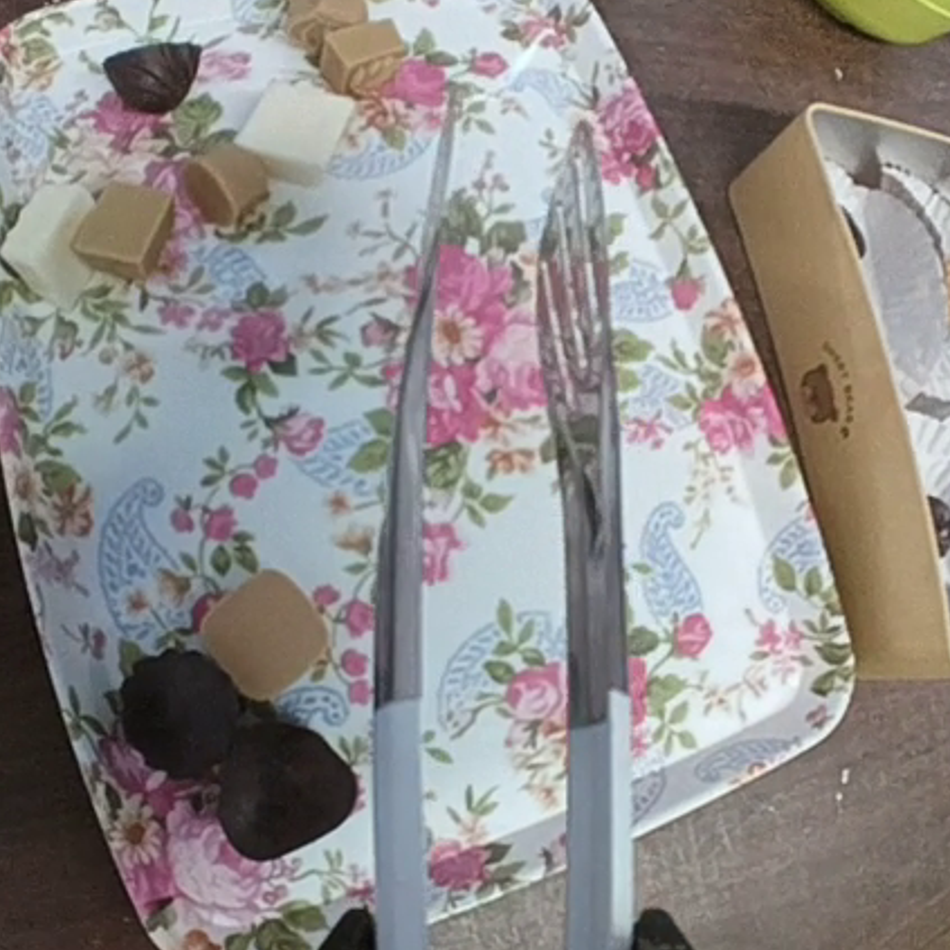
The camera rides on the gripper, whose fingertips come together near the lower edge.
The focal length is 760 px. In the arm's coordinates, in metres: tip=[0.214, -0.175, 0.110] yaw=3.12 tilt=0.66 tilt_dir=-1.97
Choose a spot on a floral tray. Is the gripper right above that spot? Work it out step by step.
Floral tray: at (724, 578)
Spot straight below the gripper: (505, 944)
Offset right in the image ≈ 0.096 m
Offset up in the image ≈ 0.068 m
Image right, in the arm's axes = (cos(yaw), sin(yaw)) = (cos(3.12), sin(3.12)) = (-1.000, 0.022)
Image up, in the arm's axes = (-sin(yaw), cos(yaw)) = (-0.022, -1.000)
Move = offset right × image right + offset up × image up = 0.096 × (-1.000, 0.022) + 0.068 × (-0.022, -1.000) = (-0.097, -0.066) m
Goal = tip + move = (0.214, -0.175) + (-0.097, -0.066) = (0.117, -0.241) m
Length of the move = √((-0.097)² + (-0.066)²) = 0.117 m
Lined up (within 0.02 m)? 0.117 ≥ 0.02, so no
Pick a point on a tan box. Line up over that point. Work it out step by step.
Tan box: at (825, 398)
Spot straight below the gripper: (505, 944)
Offset right in the image ≈ 0.127 m
Offset up in the image ≈ 0.124 m
Image right, in the arm's axes = (cos(yaw), sin(yaw)) = (cos(3.12), sin(3.12)) = (-1.000, 0.022)
Image up, in the arm's axes = (-sin(yaw), cos(yaw)) = (-0.022, -1.000)
Move = offset right × image right + offset up × image up = 0.127 × (-1.000, 0.022) + 0.124 × (-0.022, -1.000) = (-0.130, -0.121) m
Goal = tip + move = (0.214, -0.175) + (-0.130, -0.121) = (0.084, -0.296) m
Length of the move = √((-0.130)² + (-0.121)²) = 0.178 m
Lined up before moving (within 0.02 m)? 0.178 ≥ 0.02, so no
